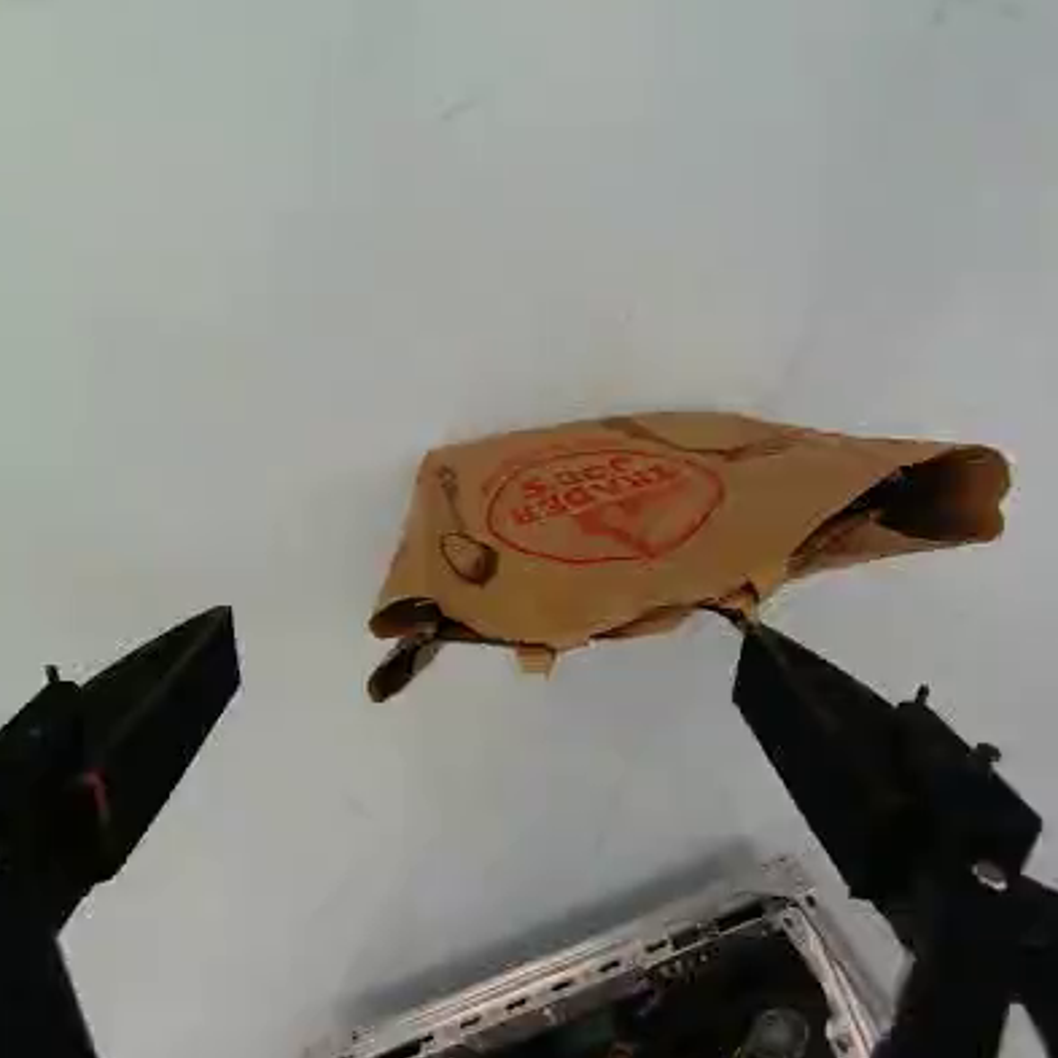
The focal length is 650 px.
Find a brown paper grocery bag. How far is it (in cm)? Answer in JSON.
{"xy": [553, 539], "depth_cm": 46.9}
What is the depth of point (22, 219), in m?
0.691
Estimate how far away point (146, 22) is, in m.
0.686
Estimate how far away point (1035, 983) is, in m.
0.104
